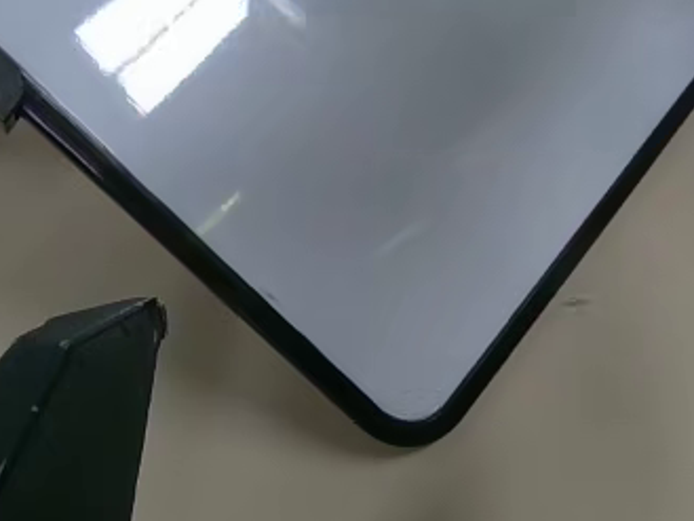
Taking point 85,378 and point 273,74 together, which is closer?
point 85,378

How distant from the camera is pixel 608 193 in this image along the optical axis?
0.146 meters

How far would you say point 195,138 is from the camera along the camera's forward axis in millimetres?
123

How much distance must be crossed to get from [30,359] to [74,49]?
2.29 inches

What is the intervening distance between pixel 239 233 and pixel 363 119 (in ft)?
0.089

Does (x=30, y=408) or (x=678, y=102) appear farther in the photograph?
(x=678, y=102)

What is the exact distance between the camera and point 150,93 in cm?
12.1

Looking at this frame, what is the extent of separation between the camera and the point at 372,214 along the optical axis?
0.131m

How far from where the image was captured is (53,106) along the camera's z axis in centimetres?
11.6

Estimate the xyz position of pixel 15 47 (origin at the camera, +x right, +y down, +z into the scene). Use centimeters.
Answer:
(-4.5, -2.9, 11.5)

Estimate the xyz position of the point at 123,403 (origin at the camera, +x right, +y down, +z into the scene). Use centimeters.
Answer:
(-2.5, 1.6, 9.2)

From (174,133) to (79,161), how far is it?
1.4 centimetres

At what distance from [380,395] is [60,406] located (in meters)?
0.066

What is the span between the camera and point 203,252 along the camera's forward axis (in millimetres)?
122

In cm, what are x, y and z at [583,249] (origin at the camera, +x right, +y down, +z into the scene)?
(4.1, -0.2, 14.4)

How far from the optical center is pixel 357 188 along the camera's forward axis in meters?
0.130

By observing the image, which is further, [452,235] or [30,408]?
[452,235]

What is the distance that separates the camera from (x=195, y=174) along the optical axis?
0.122 meters

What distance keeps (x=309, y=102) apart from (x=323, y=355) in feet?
0.128

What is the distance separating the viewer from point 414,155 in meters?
0.134
